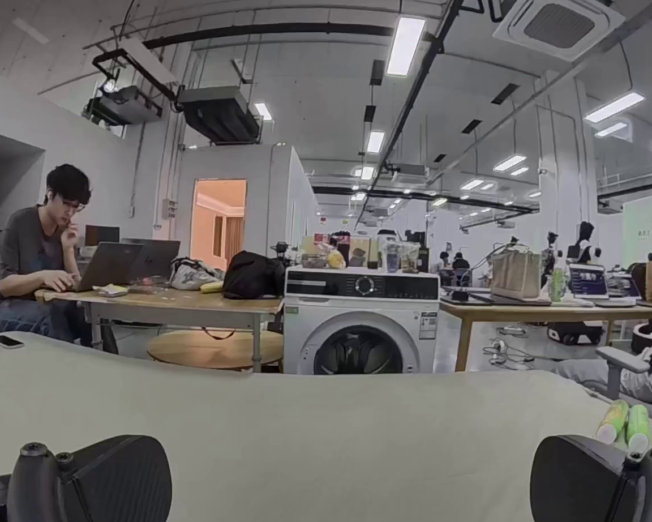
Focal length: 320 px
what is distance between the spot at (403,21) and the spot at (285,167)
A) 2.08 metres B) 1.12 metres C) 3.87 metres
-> C) 3.87 metres
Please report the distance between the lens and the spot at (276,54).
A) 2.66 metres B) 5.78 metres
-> B) 5.78 metres
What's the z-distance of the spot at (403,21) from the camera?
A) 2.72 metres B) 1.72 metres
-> A) 2.72 metres
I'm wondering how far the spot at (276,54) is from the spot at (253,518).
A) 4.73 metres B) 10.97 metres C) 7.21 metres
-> C) 7.21 metres
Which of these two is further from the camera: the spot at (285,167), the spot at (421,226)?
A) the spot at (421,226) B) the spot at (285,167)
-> A) the spot at (421,226)
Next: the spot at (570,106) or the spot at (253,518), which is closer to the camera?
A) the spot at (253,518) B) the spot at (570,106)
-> A) the spot at (253,518)
